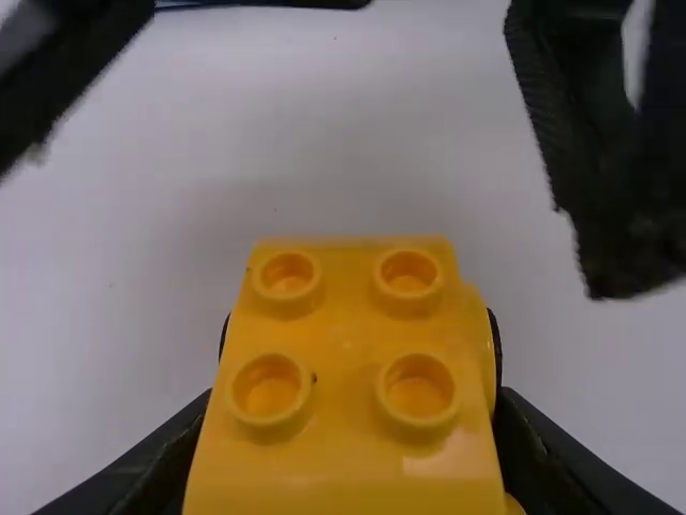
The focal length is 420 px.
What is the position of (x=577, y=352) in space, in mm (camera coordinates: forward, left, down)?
(115, -62, 25)

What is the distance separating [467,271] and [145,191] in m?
0.138

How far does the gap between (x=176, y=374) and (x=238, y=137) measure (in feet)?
0.420

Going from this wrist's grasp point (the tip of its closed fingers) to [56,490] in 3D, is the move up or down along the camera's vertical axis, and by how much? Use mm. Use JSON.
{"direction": "down", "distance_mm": 20}

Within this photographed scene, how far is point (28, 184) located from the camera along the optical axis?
0.622ft

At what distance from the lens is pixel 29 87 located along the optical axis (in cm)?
6.4

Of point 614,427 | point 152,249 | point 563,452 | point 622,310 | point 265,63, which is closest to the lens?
point 563,452

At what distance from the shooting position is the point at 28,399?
0.115m

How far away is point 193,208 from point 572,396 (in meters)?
0.147

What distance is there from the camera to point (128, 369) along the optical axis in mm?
120

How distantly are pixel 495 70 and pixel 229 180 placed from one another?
16.6 centimetres

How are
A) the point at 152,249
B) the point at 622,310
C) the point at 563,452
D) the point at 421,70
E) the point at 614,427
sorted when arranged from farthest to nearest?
the point at 421,70 > the point at 152,249 > the point at 622,310 > the point at 614,427 > the point at 563,452

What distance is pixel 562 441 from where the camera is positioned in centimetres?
6.3

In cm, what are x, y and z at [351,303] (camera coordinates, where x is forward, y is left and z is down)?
(6.8, 0.0, 0.7)

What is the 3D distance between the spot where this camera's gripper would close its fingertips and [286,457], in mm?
46

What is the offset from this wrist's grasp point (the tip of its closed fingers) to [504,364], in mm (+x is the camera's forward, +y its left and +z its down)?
(19, -41, -7)

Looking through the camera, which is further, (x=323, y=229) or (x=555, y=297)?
(x=323, y=229)

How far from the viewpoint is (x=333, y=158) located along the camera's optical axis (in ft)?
0.616

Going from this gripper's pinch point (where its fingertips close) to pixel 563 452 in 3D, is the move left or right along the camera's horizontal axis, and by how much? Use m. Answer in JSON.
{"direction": "right", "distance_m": 0.030}

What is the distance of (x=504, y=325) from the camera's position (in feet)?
0.401

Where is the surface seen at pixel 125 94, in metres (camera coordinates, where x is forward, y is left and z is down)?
(0.250, 0.136, -0.100)

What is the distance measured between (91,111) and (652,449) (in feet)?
0.955

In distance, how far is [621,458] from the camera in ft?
0.314

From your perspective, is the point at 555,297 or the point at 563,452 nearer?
the point at 563,452

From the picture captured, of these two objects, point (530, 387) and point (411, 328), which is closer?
point (411, 328)

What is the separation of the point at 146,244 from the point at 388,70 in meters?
0.173

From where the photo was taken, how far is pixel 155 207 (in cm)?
17.1
